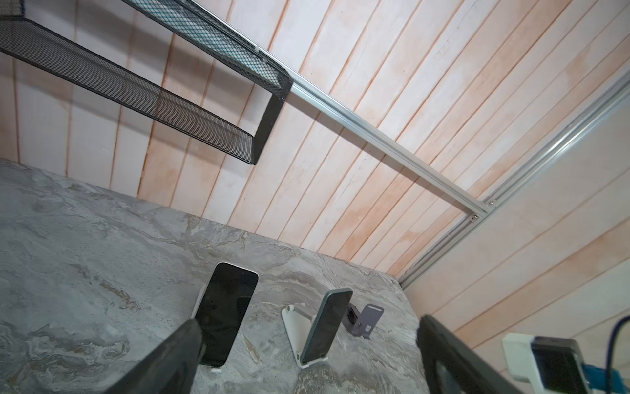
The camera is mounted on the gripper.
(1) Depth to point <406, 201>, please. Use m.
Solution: Roughly 0.678 m from the viewpoint.
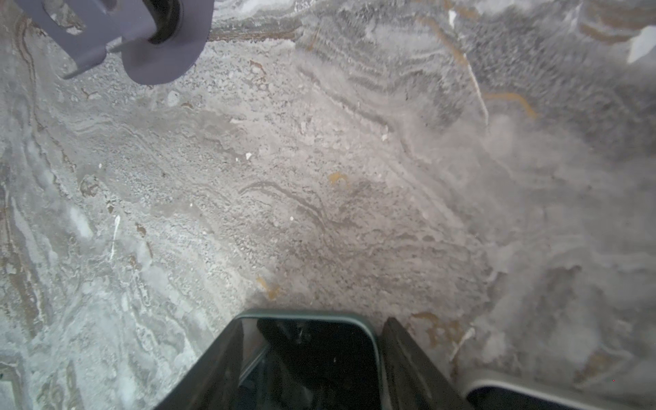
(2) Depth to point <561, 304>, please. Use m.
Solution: Roughly 0.080 m from the viewpoint.
